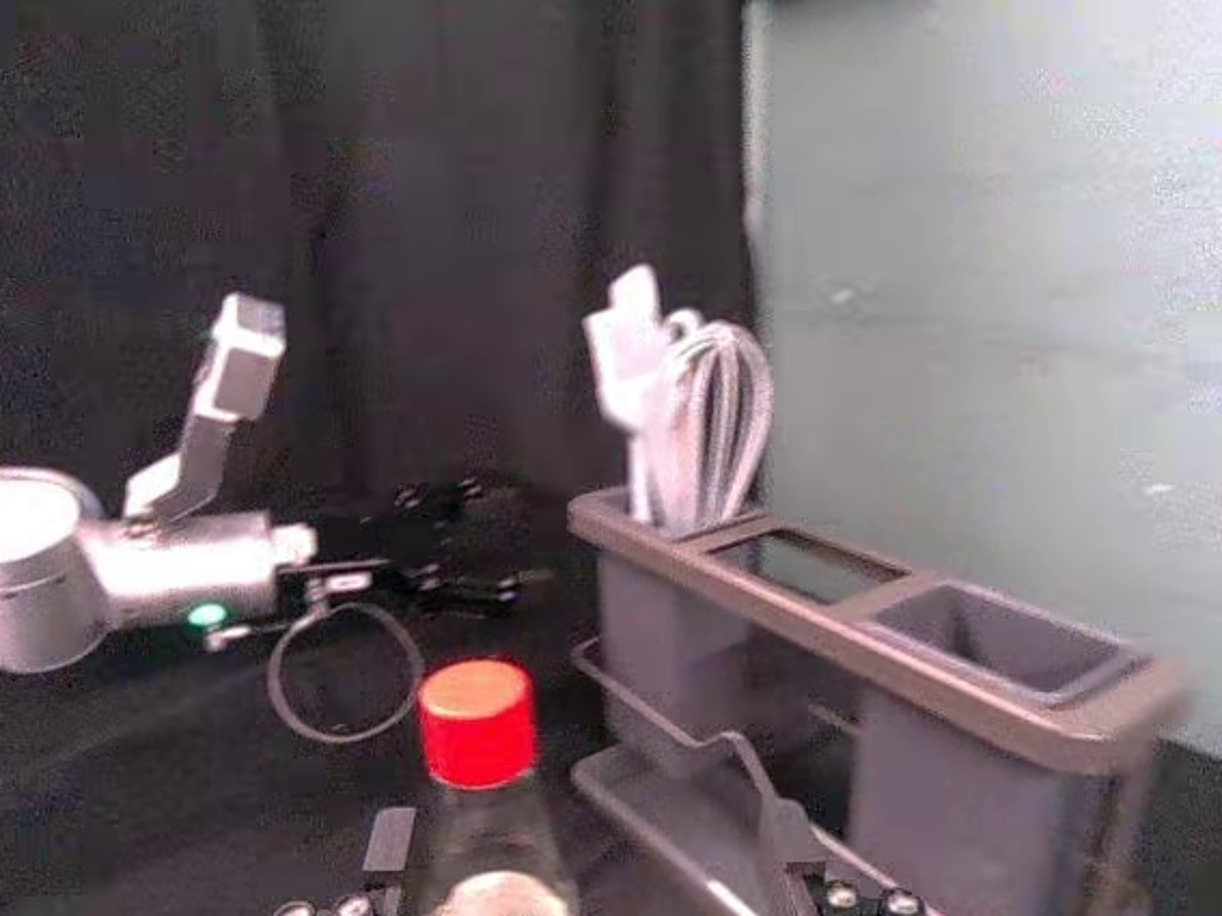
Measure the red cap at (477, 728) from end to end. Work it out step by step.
True size ≈ 3.3 cm
Endpoints: (472, 663), (482, 788)
Apparent size = √((482 - 472)² + (788 - 663)²) = 125 px
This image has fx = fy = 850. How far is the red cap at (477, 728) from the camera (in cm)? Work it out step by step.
Depth = focal length · true size / apparent size = 850 · 3.3 / 125 = 22.4 cm
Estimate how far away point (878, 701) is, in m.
0.273
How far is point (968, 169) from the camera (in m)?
0.759
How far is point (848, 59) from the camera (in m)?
0.823
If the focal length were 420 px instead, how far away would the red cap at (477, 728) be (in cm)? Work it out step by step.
Depth = focal length · true size / apparent size = 420 · 3.3 / 125 = 11.1 cm
